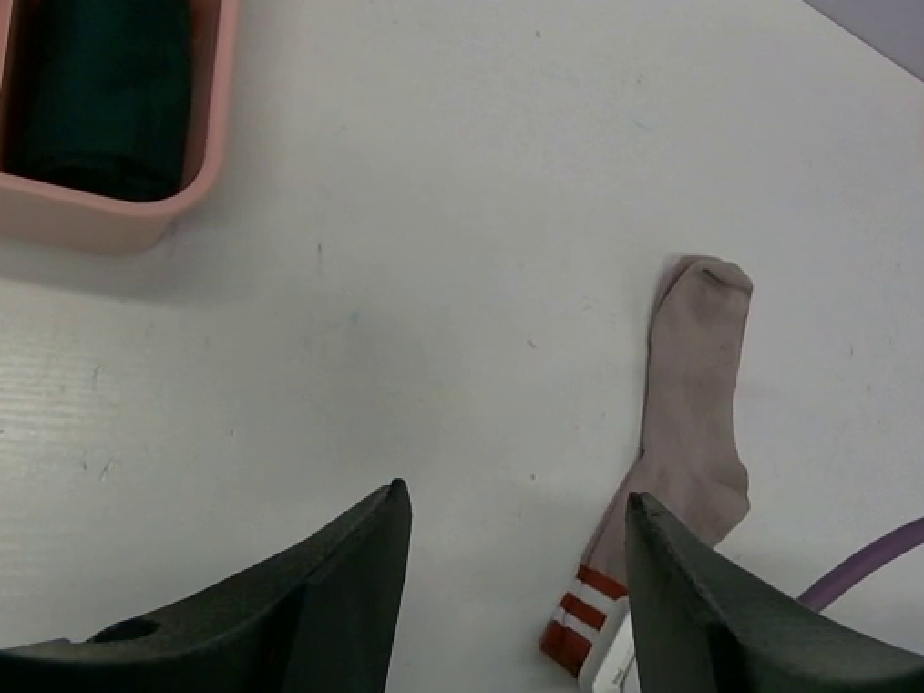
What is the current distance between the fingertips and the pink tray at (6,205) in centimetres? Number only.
20.6

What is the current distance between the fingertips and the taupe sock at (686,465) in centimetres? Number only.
33.8

